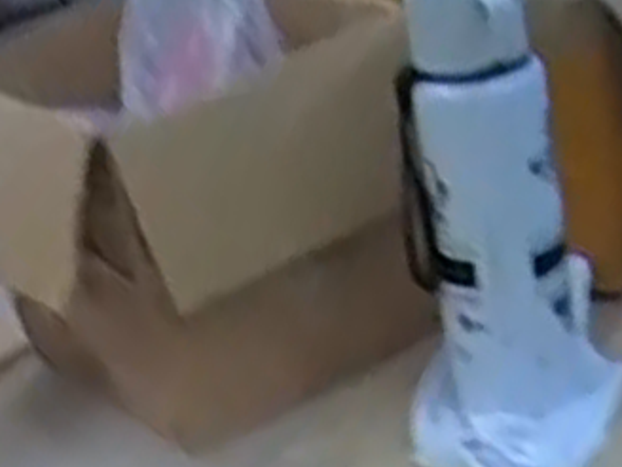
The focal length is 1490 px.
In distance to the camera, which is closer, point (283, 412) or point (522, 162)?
point (522, 162)

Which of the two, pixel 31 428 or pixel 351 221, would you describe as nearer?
pixel 351 221

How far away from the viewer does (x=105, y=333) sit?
0.87m

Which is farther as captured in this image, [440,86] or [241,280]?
[241,280]

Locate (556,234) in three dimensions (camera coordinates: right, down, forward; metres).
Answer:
(0.130, 0.001, 0.781)

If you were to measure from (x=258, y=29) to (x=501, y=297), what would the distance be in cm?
21.9

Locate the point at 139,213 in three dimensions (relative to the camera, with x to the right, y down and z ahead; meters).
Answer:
(-0.088, -0.010, 0.784)

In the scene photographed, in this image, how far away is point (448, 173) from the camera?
0.77m

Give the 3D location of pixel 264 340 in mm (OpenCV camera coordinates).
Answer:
(-26, 60, 840)

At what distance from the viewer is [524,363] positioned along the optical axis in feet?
2.58

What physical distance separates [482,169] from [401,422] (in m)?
0.16

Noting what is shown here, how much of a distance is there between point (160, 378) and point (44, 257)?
0.10 metres

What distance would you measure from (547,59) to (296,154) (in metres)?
0.14

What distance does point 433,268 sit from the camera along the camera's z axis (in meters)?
0.80

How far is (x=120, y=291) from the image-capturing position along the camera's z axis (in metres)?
0.83

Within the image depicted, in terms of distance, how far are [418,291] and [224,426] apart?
137 mm

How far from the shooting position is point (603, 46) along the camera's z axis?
0.78 meters

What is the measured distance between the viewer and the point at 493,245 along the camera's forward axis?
30.46 inches

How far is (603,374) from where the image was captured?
809 mm

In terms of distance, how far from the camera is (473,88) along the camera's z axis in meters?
0.76

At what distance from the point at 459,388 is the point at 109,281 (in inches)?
7.92
